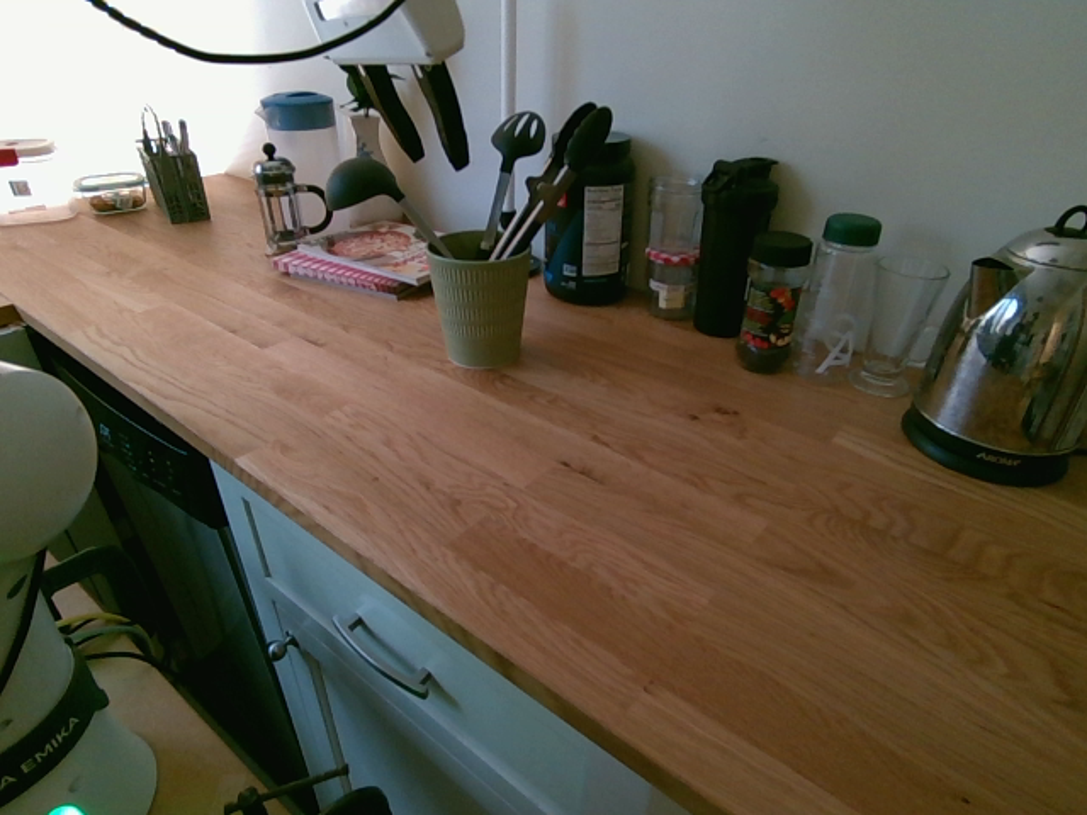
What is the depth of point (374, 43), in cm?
56.0
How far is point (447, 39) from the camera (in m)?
0.508
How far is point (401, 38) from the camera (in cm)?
52.3
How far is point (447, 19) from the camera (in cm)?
50.3
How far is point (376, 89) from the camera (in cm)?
62.7
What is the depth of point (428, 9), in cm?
49.3
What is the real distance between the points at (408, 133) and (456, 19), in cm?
16.5
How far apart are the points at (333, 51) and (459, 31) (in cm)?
18.3
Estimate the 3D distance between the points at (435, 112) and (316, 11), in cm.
15.6
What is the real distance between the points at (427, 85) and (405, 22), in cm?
5.5
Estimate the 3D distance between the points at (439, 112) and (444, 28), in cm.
8.0
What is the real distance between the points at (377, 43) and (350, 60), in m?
0.071
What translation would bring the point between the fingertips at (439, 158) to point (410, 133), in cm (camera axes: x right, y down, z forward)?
-3.0, -2.9, 1.0
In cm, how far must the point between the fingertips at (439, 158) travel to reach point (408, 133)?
4.4
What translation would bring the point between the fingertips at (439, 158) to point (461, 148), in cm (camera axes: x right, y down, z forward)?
2.6, 0.6, -4.0
